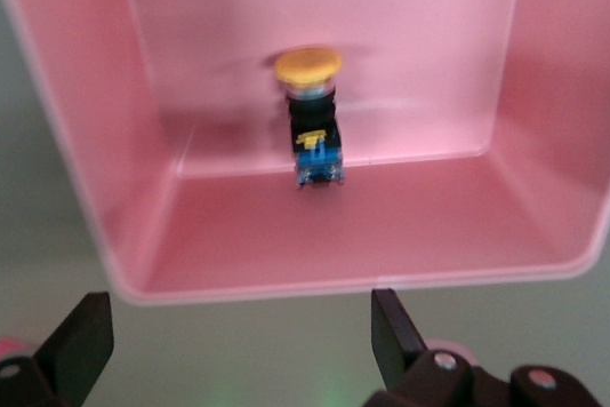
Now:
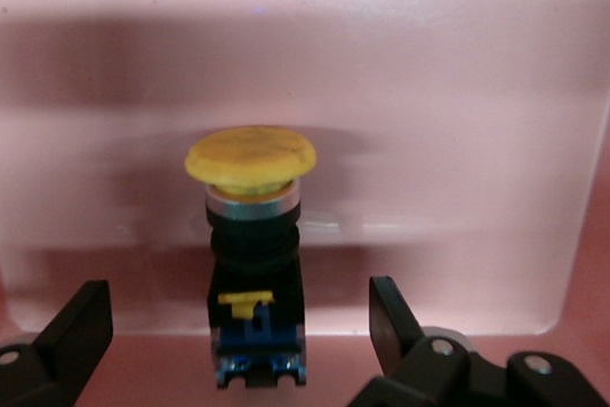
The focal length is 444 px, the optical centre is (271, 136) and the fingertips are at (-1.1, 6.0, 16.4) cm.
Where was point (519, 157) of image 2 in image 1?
[460, 50]
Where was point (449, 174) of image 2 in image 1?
[418, 64]
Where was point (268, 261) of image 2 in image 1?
[320, 120]
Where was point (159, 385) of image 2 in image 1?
[265, 191]
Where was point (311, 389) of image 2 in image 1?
[346, 188]
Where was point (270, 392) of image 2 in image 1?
[325, 190]
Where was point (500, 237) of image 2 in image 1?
[451, 99]
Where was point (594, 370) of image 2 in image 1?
[505, 170]
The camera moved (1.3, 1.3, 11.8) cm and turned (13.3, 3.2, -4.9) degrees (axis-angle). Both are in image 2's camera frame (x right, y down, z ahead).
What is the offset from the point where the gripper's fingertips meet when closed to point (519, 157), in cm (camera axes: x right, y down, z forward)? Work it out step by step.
Same point in image 1: (460, 50)
Lens distortion: small
Corrected for the turn = (460, 50) rotated by (-13.3, -3.2, 4.9) degrees = (431, 170)
Shift in x = 431 - 519 = -88 px
Pixels from centre = 431 - 271 = 160 px
Depth = (focal length · move right - pixels from centre · move ahead) / shift = (444 · 1.3 - 160 · 11.8) / (-88) = (577.2 - 1888) / (-88) = -1310.8 / (-88) = 14.9 cm
Right of the camera = (x - centre x) · depth / focal length = (519 - 271) · 14.9 / 444 = 8.3 cm
Down from the camera = (y - centre y) · depth / focal length = (157 - 136) · 14.9 / 444 = 0.7 cm
Offset = (right, down, depth) - fingertips = (8.3, 0.7, 14.9) - (-1.1, 6.0, 16.4) = (9.4, -5.3, -1.5) cm
Between the fingers? no
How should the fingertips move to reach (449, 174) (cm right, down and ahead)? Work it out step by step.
Same point in image 1: (418, 64)
Lens distortion: small
Corrected for the turn = (418, 64) rotated by (-13.3, -3.2, 4.9) degrees = (391, 179)
Shift in x = 391 - 449 = -58 px
Pixels from centre = 391 - 271 = 120 px
Depth = (focal length · move right - pixels from centre · move ahead) / shift = (444 · 1.3 - 120 · 11.8) / (-58) = (577.2 - 1416) / (-58) = -838.8 / (-58) = 14.5 cm
Right of the camera = (x - centre x) · depth / focal length = (449 - 271) · 14.5 / 444 = 5.8 cm
Down from the camera = (y - centre y) · depth / focal length = (174 - 136) · 14.5 / 444 = 1.2 cm
Offset = (right, down, depth) - fingertips = (5.8, 1.2, 14.5) - (-1.1, 6.0, 16.4) = (6.9, -4.8, -1.9) cm
Between the fingers? no
